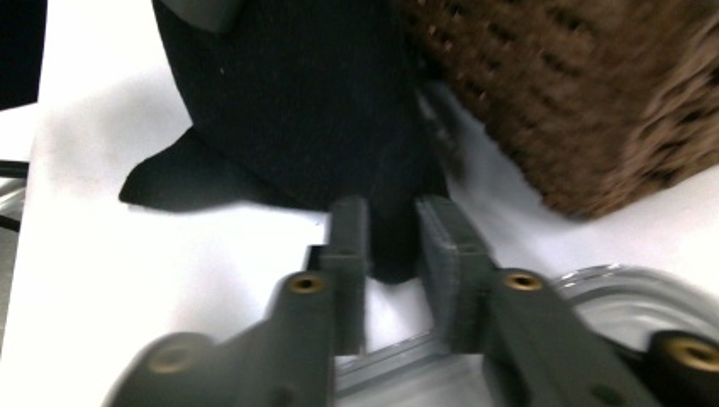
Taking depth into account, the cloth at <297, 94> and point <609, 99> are 7.2 centimetres apart.
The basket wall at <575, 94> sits 8.7 centimetres from the camera.
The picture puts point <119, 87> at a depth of 20.0 centimetres.
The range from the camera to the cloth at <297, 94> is 9.6 centimetres.
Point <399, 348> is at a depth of 10.4 centimetres.
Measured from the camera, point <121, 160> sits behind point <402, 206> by 7.8 centimetres.
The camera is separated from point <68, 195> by 16.3 centimetres.
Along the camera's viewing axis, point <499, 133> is 12.5 centimetres out.
